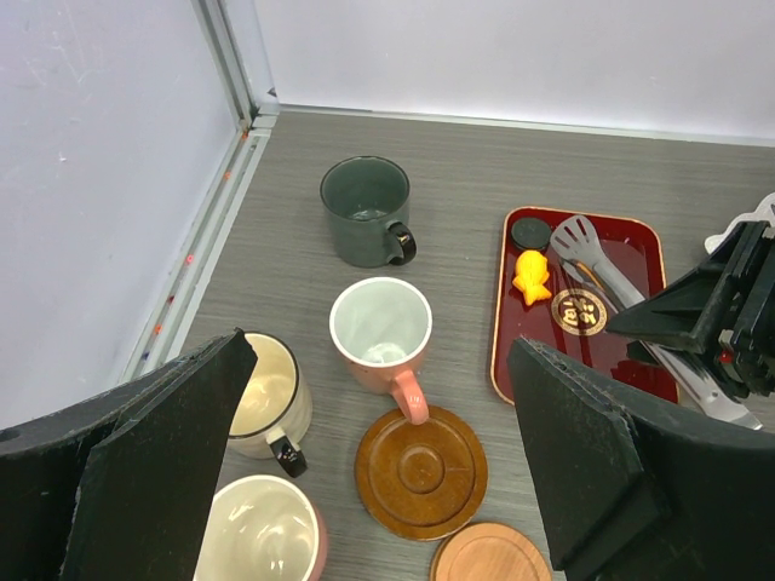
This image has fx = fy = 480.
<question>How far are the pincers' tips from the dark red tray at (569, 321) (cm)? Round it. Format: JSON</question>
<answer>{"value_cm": 38}</answer>
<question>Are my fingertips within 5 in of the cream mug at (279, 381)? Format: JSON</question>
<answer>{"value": false}</answer>
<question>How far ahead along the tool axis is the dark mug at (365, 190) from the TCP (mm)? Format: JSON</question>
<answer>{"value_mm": 341}</answer>
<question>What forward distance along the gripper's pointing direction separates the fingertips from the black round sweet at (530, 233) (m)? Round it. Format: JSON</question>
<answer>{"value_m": 0.31}</answer>
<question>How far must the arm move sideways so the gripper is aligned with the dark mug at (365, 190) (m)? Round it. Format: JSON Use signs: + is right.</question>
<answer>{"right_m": -0.02}</answer>
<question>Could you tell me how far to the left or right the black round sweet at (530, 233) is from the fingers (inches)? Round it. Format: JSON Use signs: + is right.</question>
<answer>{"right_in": 6}</answer>
